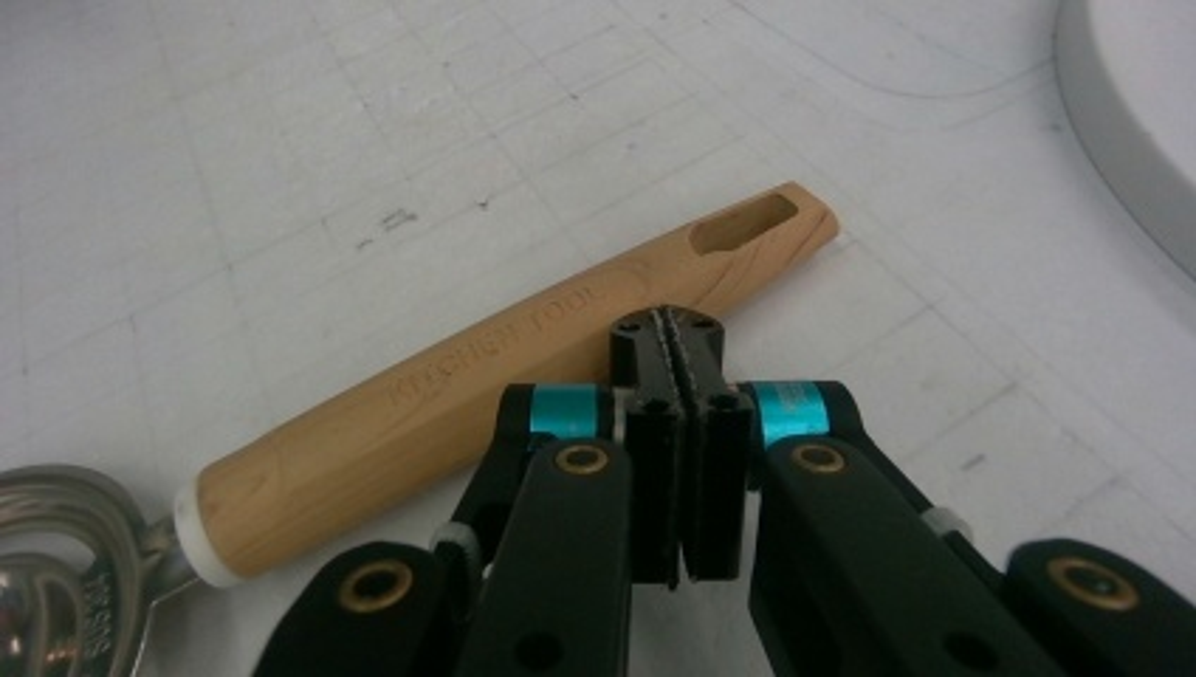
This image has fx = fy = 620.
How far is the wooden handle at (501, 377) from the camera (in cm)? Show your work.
True size ≈ 12.1 cm
Endpoints: (206, 535), (824, 206)
Size in pixels = sqrt((824 - 206)^2 + (535 - 206)^2) = 700 px
Depth = focal length * true size / size in pixels = 620 * 12.1 / 700 = 10.7 cm
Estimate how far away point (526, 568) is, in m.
0.052
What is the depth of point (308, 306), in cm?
13.4
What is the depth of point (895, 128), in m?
0.139
